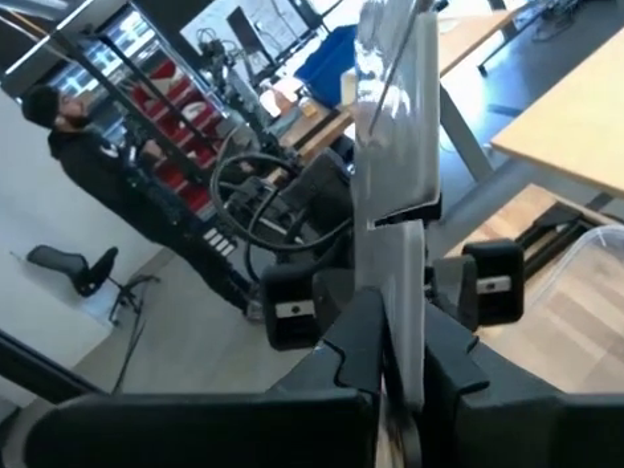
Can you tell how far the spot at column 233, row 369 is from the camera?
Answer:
Estimated at 279.3 centimetres.
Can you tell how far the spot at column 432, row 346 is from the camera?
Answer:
Estimated at 7.2 centimetres.
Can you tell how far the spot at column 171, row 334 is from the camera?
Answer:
Estimated at 382.7 centimetres.
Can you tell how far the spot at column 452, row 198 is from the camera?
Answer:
Estimated at 248.3 centimetres.
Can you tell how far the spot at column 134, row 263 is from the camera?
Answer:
Estimated at 507.5 centimetres.
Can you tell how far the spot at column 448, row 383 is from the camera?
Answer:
Estimated at 6.0 centimetres.
